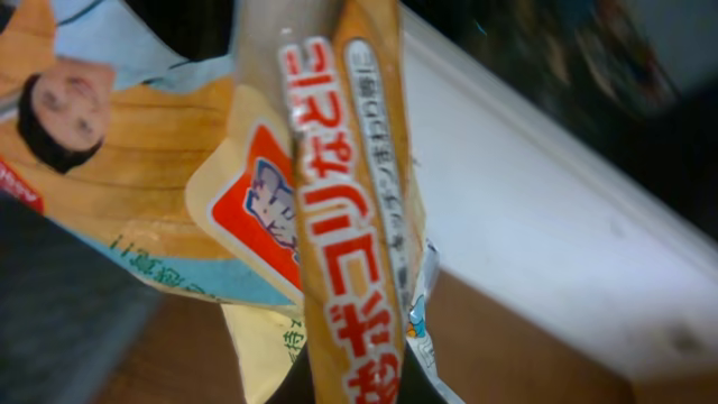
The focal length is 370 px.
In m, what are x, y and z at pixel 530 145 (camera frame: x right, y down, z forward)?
(0.267, -0.091, 0.572)

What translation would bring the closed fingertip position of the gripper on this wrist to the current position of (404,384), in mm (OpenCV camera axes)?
(9, -2, -33)

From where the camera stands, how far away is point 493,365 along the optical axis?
785 mm

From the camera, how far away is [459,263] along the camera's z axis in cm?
83.7

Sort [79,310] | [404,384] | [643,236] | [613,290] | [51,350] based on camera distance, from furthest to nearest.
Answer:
[613,290] → [643,236] → [79,310] → [51,350] → [404,384]

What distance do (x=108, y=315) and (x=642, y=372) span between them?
1302mm

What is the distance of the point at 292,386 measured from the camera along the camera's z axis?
6.2cm

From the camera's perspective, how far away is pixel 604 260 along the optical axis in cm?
73.2

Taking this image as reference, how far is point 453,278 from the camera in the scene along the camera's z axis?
0.858 meters

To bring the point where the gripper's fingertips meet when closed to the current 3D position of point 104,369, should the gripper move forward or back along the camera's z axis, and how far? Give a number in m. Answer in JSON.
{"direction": "forward", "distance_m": 0.351}

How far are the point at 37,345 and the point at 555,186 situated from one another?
0.754 metres

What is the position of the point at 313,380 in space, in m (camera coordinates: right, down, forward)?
(-0.008, 0.031, 0.063)

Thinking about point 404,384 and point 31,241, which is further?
point 31,241

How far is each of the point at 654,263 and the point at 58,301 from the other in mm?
981

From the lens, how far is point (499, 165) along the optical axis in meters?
0.614

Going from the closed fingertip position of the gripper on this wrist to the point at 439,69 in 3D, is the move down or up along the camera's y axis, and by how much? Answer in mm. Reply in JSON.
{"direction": "up", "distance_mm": 223}

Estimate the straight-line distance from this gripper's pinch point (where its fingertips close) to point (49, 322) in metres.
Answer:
0.496

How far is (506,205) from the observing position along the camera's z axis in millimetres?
678

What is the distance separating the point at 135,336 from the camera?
1.574 ft

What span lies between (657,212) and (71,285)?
2.960 feet

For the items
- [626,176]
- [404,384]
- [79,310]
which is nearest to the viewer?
[404,384]

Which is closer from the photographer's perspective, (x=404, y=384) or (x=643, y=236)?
(x=404, y=384)

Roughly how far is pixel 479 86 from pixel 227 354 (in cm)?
53.3

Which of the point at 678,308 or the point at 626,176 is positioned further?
the point at 678,308

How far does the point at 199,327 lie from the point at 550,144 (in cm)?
59.9

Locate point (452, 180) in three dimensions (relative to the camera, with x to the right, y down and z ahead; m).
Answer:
(0.166, -0.042, 0.659)

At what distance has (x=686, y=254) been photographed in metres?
0.678
